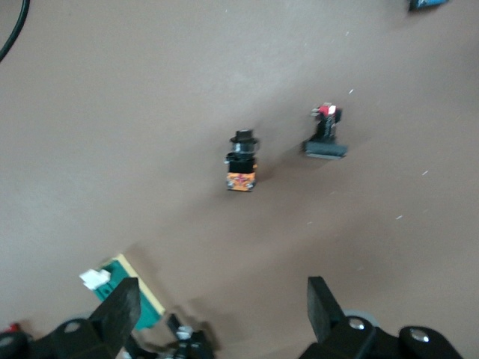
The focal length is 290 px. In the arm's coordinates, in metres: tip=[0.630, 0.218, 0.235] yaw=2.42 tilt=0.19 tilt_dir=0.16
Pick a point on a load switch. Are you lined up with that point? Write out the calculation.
Load switch: pixel (120, 269)
Going straight down, the gripper lands at: (251, 183)
Error right in the image ≈ -0.197 m
Error up in the image ≈ -0.140 m
Image right, in the arm's axes = (cos(yaw), sin(yaw)) = (cos(2.42), sin(2.42)) = (-0.751, 0.661)
Image up, in the arm's axes = (-sin(yaw), cos(yaw)) = (-0.661, -0.751)
Move = error right · image right + error up · image up = -0.197 · (-0.751, 0.661) + (-0.140) · (-0.661, -0.751) = (0.240, -0.025) m
Target = tip + move = (0.630, 0.218) + (0.240, -0.025) = (0.870, 0.193) m
Distance to move = √(0.240² + (-0.025)²) = 0.241 m
Lined up (within 0.02 m)? 0.241 ≥ 0.02, so no
